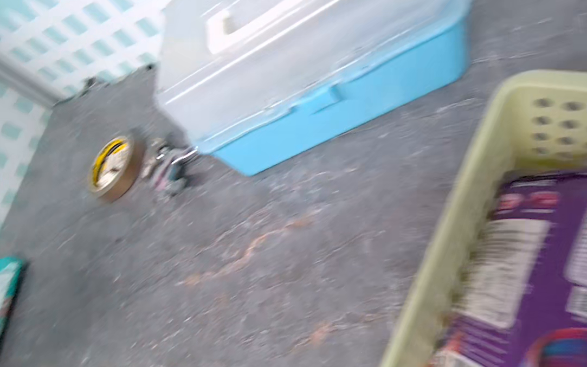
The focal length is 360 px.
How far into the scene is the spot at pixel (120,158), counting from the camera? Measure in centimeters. approx. 55.8 cm
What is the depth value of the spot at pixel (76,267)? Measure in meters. approx. 0.523 m
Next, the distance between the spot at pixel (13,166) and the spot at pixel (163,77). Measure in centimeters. approx. 63.7 cm
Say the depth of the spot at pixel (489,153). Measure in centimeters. approx. 21.2 cm
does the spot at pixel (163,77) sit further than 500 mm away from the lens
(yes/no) no
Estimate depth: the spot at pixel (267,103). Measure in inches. approx. 12.8 in
